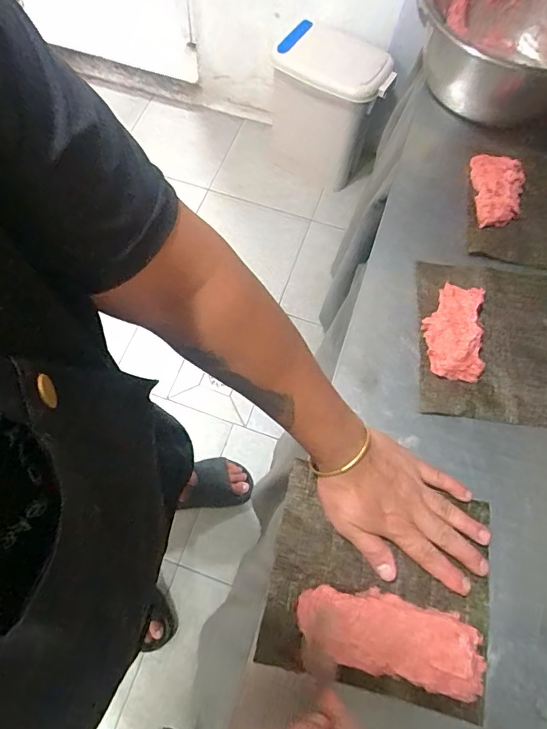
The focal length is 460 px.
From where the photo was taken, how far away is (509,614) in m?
0.452

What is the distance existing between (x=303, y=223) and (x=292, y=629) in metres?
1.388

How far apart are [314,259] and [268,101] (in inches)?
25.02

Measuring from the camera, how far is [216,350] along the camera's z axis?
34.6 centimetres

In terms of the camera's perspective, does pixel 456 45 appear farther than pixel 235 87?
No

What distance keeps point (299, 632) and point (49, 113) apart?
1.445ft

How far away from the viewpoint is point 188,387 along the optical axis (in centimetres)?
135.7

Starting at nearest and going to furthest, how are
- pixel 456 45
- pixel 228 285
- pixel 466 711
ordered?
pixel 228 285 < pixel 466 711 < pixel 456 45

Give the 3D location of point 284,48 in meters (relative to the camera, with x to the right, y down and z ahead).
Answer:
(0.032, -0.907, 1.286)

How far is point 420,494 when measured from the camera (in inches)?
18.27

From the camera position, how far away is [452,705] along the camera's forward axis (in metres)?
0.421

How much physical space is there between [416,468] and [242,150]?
1.558 m

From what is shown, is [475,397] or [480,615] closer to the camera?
[480,615]

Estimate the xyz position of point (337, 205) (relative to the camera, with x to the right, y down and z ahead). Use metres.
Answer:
(0.221, -0.563, 1.607)

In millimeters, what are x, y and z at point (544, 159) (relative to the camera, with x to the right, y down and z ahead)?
(388, -296, 670)

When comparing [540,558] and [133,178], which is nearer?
[133,178]

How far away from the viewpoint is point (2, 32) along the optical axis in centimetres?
17.4

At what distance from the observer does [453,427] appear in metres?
0.520

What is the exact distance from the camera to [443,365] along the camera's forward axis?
532 mm

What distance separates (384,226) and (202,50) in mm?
1386

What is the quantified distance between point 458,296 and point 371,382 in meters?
0.156

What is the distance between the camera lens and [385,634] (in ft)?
1.399

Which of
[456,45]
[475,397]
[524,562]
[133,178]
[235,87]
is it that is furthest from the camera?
[235,87]
